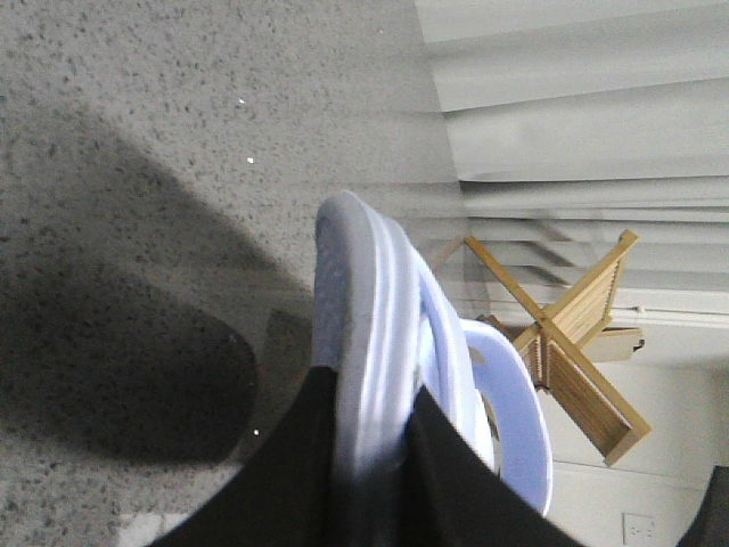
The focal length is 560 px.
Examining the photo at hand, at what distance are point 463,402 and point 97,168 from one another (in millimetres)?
133

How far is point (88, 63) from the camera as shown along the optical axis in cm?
17.6

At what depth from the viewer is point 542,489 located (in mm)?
201

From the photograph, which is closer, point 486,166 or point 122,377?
point 122,377

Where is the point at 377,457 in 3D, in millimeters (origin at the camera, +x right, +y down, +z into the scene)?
(2, 33, 90)

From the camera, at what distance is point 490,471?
0.079 meters

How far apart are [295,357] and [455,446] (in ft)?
0.814

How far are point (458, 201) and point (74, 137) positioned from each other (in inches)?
30.10

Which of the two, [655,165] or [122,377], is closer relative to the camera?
[122,377]

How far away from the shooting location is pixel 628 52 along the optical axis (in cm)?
62.8

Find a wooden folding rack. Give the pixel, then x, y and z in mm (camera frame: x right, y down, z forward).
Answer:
[568,343], at (321, 146, 890)

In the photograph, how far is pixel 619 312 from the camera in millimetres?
1329

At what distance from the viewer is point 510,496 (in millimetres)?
73

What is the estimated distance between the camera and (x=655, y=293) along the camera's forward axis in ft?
3.887

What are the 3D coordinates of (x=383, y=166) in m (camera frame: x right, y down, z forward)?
(0.016, -0.073, 0.485)

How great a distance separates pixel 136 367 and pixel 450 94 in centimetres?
60.5

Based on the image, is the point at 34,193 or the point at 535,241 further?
the point at 535,241

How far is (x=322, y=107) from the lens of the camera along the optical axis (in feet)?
1.160
